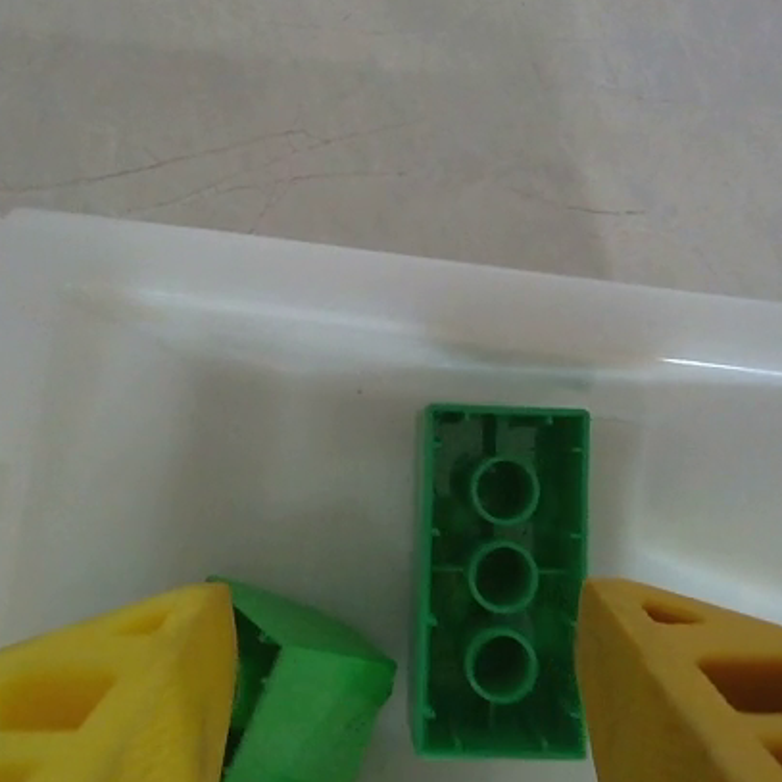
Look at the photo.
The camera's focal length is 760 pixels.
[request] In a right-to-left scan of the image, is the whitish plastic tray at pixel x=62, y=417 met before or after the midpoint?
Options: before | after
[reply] after
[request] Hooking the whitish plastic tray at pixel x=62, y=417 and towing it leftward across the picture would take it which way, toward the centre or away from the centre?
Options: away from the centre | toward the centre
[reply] away from the centre
